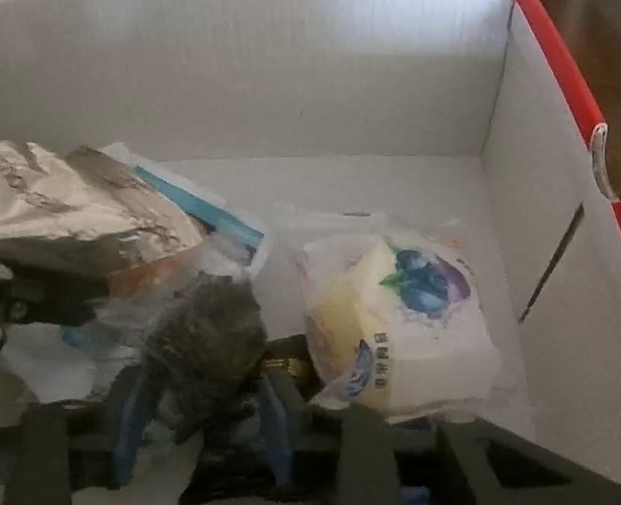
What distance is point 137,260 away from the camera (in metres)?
0.176

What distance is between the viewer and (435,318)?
0.576ft

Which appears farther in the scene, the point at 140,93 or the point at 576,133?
the point at 140,93

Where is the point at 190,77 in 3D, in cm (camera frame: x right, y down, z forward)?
(-5.4, -8.2, 25.4)

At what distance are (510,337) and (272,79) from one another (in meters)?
0.158

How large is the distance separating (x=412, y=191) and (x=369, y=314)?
0.123 meters

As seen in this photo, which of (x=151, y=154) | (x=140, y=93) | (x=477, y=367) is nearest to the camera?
(x=477, y=367)

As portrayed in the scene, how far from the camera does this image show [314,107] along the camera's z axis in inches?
10.71

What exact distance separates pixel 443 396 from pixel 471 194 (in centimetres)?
14.3

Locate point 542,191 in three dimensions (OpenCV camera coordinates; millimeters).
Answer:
(92, -23, 211)

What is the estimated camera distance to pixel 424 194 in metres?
0.283

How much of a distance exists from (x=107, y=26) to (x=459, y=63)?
0.161 metres

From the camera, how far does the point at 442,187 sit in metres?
0.286

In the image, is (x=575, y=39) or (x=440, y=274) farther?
(x=575, y=39)

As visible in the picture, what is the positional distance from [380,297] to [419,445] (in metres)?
0.095

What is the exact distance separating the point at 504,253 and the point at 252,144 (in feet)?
0.449

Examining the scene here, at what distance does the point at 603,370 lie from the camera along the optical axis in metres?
0.158

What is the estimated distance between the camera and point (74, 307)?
15.5 cm

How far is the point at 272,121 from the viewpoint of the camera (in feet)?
0.911

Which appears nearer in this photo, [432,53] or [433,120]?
[432,53]

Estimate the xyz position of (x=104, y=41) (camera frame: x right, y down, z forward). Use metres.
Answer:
(-0.091, -0.096, 0.235)

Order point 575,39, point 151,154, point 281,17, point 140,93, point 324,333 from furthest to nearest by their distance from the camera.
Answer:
point 575,39 → point 151,154 → point 140,93 → point 281,17 → point 324,333

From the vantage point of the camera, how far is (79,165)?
198 mm
